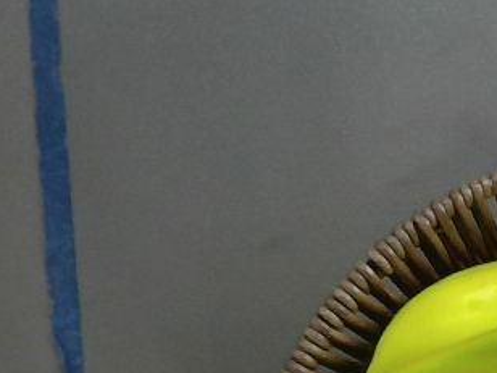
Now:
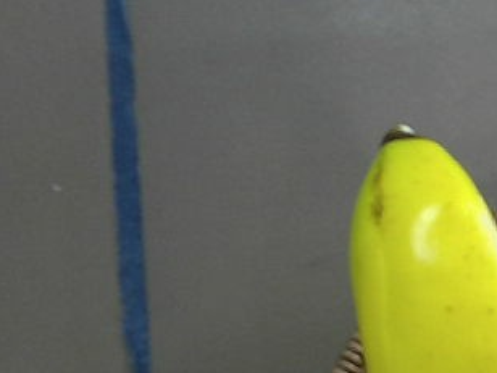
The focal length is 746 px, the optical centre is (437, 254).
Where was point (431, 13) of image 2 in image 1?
out of view
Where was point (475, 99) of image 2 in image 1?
[452, 51]
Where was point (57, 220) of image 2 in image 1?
out of view
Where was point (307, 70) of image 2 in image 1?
[257, 23]
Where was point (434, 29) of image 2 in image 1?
out of view
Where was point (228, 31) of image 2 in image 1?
out of view
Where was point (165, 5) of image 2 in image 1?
out of view
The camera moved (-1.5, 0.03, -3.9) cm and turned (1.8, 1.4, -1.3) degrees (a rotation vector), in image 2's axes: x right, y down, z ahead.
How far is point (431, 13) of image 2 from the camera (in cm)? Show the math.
Match in image 1: out of view, so can't triangulate
Depth by eye: about 30.9 cm
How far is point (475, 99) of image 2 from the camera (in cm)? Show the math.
Match in image 1: (452, 51)
Lens distortion: small
With the camera's turn undone = (452, 51) rotated by (-1.8, -1.4, 1.3) degrees = (438, 76)
Disparity in x = 438 - 475 = -37 px
Pixels from centre = 438 - 437 = 1 px
Depth = (focal length * move right - pixels from centre * move ahead) / disparity = (746 * (-1.5) - 1 * (-3.9)) / (-37) = (-1119 - (-3.9)) / (-37) = -1115.1 / (-37) = 30.1 cm
